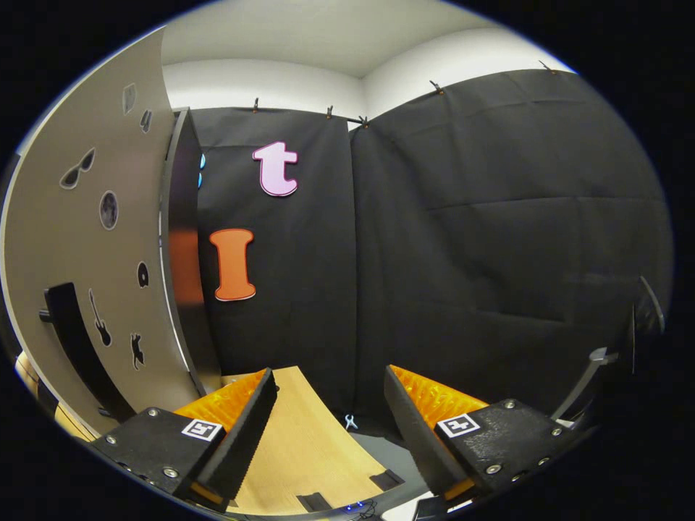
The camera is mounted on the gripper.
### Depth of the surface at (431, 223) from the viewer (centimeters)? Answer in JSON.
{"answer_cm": 66.7}

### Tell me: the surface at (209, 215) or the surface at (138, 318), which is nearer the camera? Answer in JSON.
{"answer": "surface at (138, 318)"}

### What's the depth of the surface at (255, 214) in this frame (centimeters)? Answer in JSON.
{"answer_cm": 72.3}

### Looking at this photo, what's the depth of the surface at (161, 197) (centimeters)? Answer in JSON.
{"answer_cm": 28.0}

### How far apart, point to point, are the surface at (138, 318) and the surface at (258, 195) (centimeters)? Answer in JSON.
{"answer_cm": 63.6}

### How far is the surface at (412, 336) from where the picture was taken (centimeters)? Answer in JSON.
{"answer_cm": 72.5}

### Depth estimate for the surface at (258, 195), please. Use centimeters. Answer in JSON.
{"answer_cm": 72.4}

